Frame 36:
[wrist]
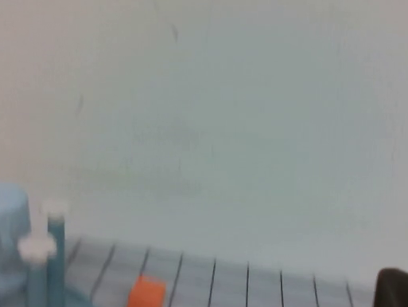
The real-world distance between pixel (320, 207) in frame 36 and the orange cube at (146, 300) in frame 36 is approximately 265 millimetres.
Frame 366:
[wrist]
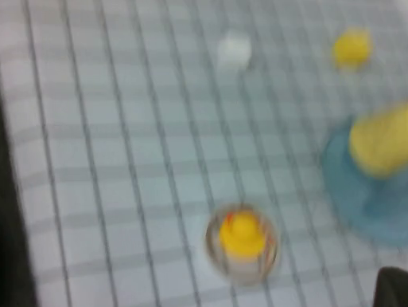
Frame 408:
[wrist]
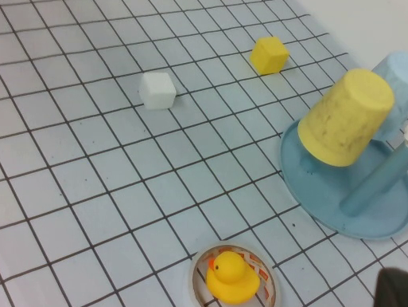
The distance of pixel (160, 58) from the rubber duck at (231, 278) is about 316 millimetres.
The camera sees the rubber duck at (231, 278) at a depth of 424 millimetres.
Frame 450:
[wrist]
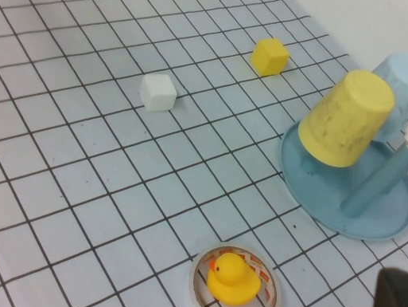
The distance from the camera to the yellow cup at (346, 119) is 471 millimetres.
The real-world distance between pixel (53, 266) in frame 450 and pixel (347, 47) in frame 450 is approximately 567 millimetres.
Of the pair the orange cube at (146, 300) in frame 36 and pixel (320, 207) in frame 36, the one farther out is pixel (320, 207) in frame 36.
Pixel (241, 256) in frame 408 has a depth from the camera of 469 millimetres.
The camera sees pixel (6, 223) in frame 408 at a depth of 433 millimetres.
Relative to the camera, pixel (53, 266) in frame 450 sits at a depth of 422 millimetres.
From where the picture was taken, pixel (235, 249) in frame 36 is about 680 millimetres away.
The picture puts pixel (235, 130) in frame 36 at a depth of 614 millimetres.
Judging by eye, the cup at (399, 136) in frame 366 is 480 millimetres from the camera.
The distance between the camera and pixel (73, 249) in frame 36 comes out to 656 millimetres.
